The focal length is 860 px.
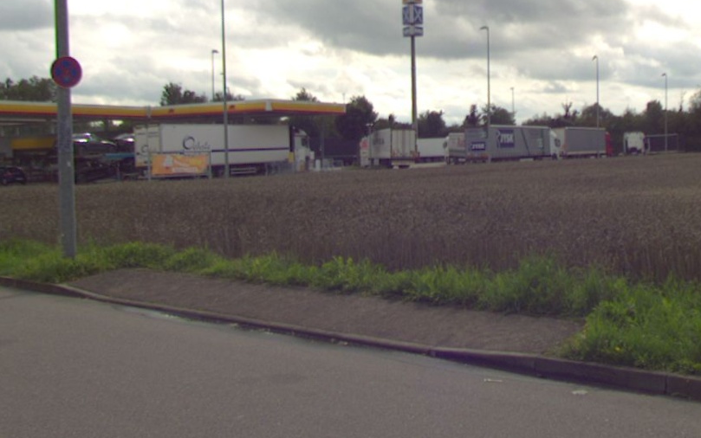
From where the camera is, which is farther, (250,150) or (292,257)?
(250,150)

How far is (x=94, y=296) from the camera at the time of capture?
1047 cm

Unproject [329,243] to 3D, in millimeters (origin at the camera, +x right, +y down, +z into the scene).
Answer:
(-218, 274, 10121)

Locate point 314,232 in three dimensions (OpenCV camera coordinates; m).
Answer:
(-0.41, 0.16, 10.64)

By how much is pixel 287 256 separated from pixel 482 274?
3.58m

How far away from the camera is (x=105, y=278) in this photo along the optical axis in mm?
11268

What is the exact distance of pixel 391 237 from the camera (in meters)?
9.52

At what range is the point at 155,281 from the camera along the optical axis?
35.3ft

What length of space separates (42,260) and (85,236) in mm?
1015

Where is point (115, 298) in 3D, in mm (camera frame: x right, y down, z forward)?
(-2694, 877, 10352)

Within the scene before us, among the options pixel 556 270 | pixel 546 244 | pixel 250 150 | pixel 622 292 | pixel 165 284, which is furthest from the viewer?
pixel 250 150

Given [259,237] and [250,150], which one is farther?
[250,150]

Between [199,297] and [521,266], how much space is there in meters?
3.63

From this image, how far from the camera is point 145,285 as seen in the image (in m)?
10.7

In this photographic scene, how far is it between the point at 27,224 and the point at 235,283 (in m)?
7.15

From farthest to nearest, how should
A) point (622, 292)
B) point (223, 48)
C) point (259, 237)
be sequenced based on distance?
point (223, 48), point (259, 237), point (622, 292)

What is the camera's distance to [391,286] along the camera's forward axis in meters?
8.58

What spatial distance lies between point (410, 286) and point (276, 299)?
1.51m

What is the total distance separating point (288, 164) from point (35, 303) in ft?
195

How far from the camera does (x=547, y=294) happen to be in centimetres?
754

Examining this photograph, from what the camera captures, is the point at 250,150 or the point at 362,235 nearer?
the point at 362,235

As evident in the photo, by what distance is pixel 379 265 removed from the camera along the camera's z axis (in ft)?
31.2

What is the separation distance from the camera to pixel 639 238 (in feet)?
26.0
